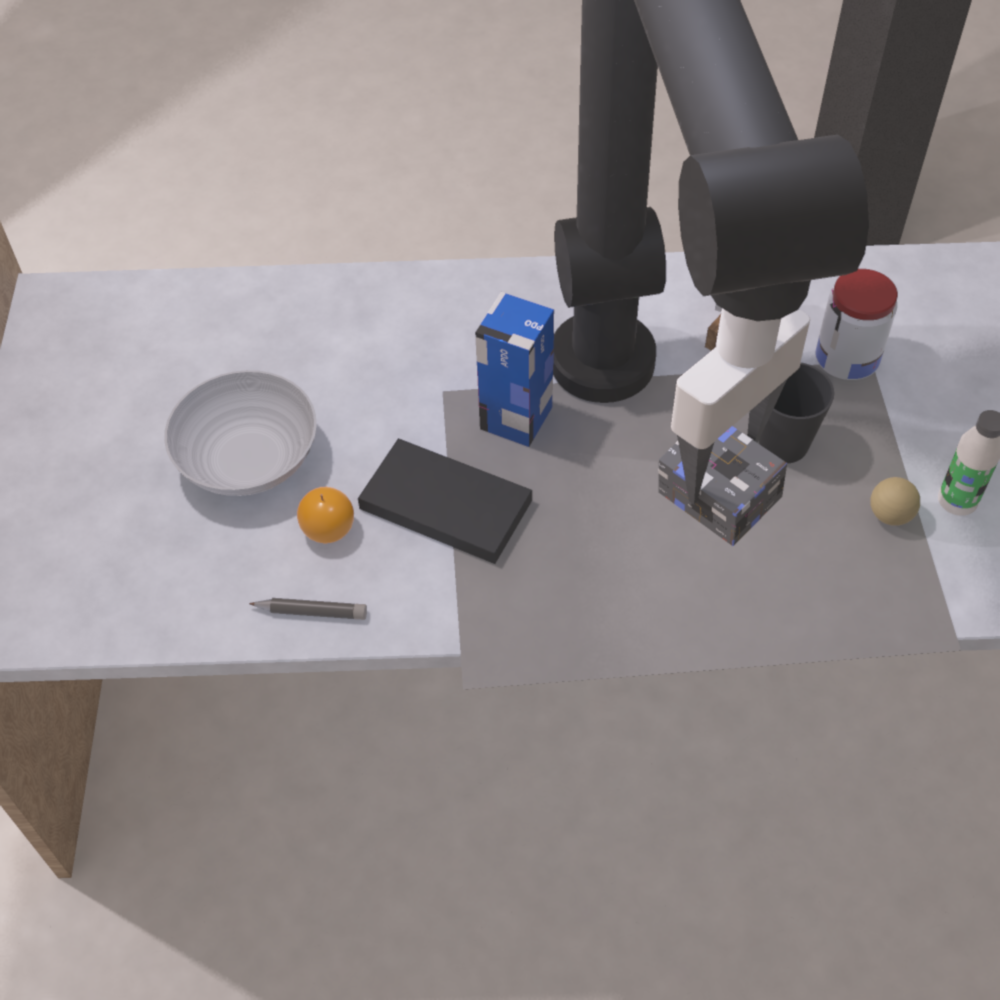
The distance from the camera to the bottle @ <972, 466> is 156 cm.
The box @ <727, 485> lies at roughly 124 cm from the camera.
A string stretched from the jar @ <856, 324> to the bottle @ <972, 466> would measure 23 cm.
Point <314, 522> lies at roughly 159 cm from the camera.
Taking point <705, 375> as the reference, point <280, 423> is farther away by 60 cm.
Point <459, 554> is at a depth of 162 cm.
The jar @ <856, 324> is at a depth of 167 cm.
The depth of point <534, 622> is 156 cm.
